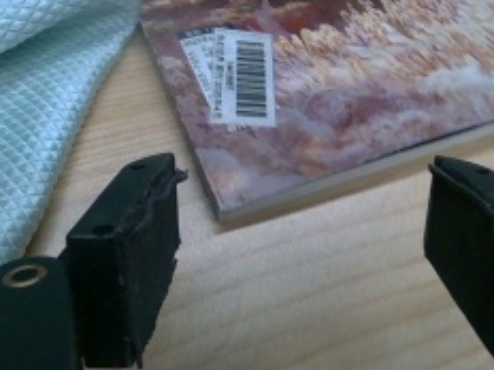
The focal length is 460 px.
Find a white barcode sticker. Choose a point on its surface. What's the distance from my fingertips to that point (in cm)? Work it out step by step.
Where the fingertips would meet: pixel (300, 188), depth: about 11.2 cm
White barcode sticker: pixel (243, 101), depth: about 14.2 cm
Ahead = object depth - fingertip depth = 14.2 - 11.2 = 3.0 cm
Right of the fingertips: about -1.4 cm
Down from the fingertips: about -2.5 cm
Distance = sqrt(ahead^2 + right^2 + down^2) = sqrt(3.0^2 + (-1.4)^2 + (-2.5)^2) = 4.1 cm
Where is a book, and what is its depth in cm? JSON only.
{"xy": [369, 32], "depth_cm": 17.0}
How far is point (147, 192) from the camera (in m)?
0.081
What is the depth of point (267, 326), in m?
0.112
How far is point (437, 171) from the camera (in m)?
0.093
